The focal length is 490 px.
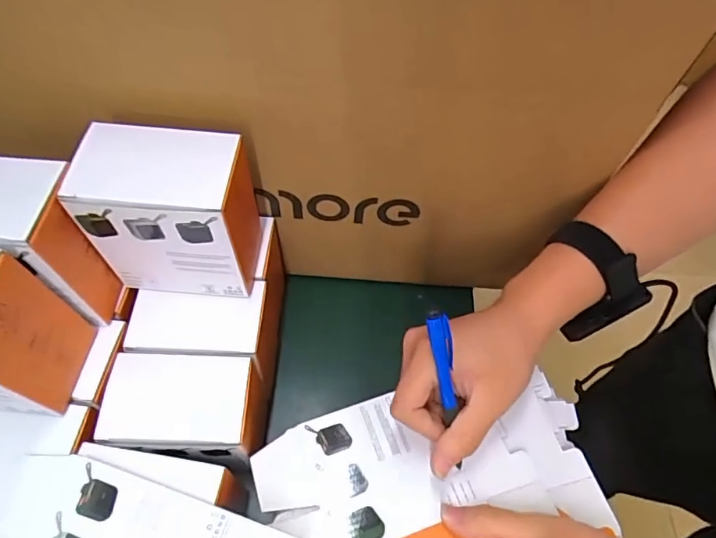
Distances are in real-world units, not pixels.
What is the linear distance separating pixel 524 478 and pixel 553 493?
2.2 centimetres

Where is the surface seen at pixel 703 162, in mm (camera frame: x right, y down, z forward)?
(233, -72, 334)

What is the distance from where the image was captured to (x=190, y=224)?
30.3 centimetres

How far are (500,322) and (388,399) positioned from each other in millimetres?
107

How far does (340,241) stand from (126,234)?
0.632ft

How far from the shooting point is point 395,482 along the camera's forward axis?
349mm

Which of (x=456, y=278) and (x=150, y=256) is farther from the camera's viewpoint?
(x=456, y=278)

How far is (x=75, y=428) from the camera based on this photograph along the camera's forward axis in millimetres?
331

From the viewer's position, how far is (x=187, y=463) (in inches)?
12.76

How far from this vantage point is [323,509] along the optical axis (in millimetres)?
341

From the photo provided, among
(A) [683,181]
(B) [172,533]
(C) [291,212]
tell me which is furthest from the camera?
(C) [291,212]

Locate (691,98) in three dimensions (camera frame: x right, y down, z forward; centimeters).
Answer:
(23.2, -11.9, 34.4)

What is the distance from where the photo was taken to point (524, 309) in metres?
0.350

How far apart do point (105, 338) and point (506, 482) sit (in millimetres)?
310

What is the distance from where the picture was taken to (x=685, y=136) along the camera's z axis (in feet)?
1.105

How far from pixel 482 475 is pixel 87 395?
28.3cm

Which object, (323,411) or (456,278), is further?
(323,411)

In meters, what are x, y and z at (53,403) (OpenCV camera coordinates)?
(-0.196, 0.087, 0.318)

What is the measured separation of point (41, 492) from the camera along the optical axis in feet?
1.007

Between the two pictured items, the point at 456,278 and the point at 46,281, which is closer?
the point at 46,281

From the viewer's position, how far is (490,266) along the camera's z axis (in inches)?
19.01

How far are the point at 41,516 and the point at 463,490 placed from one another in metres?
0.269

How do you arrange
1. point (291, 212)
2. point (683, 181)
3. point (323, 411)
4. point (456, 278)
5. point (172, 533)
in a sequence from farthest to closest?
point (323, 411) > point (456, 278) > point (291, 212) > point (683, 181) > point (172, 533)
